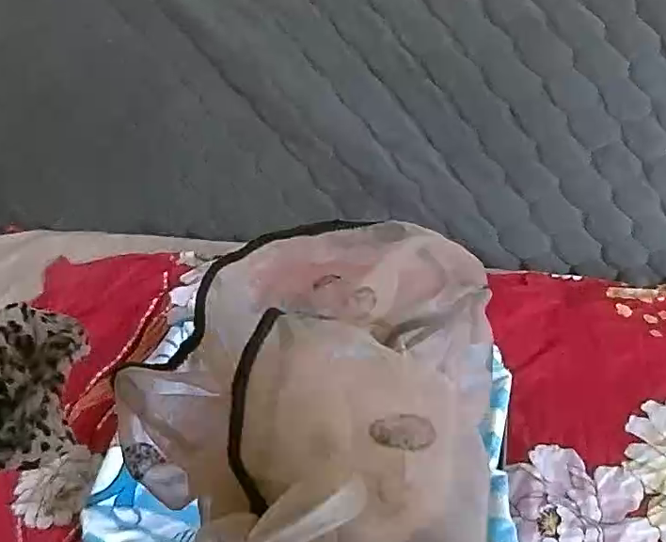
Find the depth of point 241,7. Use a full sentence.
From where the picture was taken, point 241,7 is about 58.8 centimetres away.

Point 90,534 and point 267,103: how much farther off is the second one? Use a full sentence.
The depth of point 267,103 exceeds that of point 90,534 by 28.7 centimetres.

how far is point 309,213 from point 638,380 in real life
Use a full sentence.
Between point 638,380 and point 309,213, the distance is 42.1 centimetres.

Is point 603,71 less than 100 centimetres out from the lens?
Yes

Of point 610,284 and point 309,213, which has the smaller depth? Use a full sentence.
Between point 309,213 and point 610,284, the nearer to the camera turns out to be point 610,284.

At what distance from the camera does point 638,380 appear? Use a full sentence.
In camera coordinates, point 638,380 has a depth of 47.5 centimetres.

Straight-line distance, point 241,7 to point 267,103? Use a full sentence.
Point 241,7 and point 267,103 are 11.7 centimetres apart.

